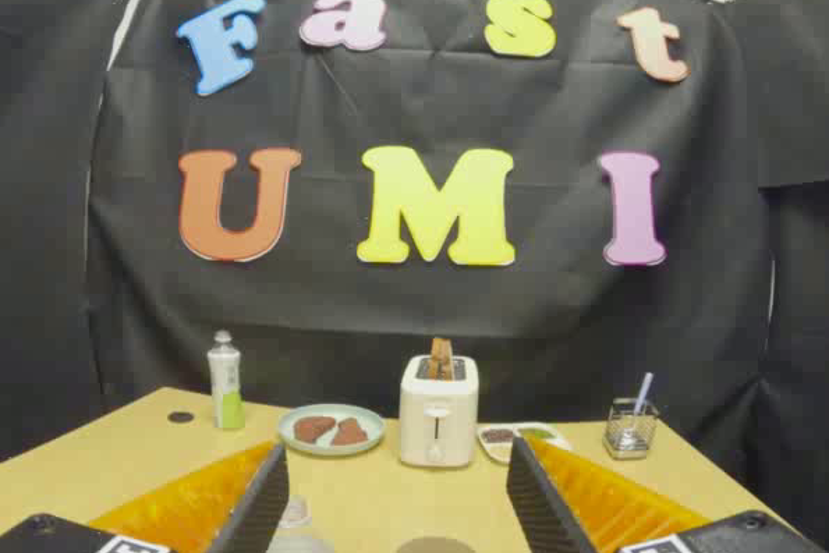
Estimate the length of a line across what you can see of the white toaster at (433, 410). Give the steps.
Physical size ≈ 12.6 cm
Endpoints: (399, 410), (477, 410)
Apparent size = 477 - 399 = 78 px
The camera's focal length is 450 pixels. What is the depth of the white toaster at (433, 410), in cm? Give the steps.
Depth = focal length × physical size / apparent size = 450 × 12.6 / 78 = 72.7 cm
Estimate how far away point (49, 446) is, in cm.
53.7
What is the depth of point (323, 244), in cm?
99.6
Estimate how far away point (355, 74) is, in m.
1.02
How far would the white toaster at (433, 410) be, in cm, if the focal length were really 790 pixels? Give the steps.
Depth = focal length × physical size / apparent size = 790 × 12.6 / 78 = 127.6 cm
